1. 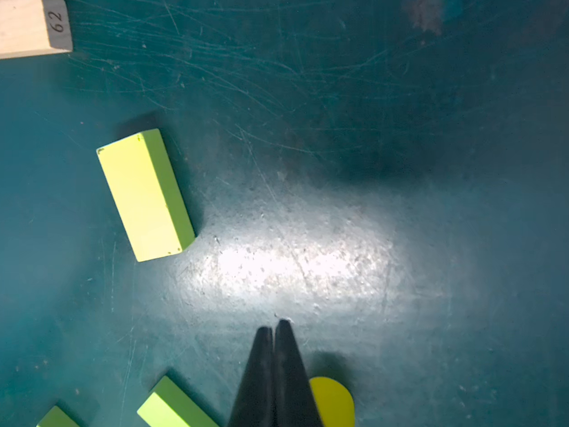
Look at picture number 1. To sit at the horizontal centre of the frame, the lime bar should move right.
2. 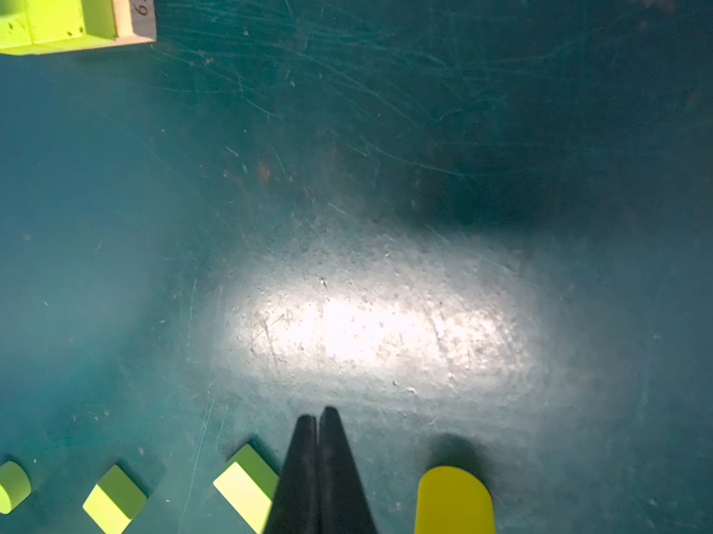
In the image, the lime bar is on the left.
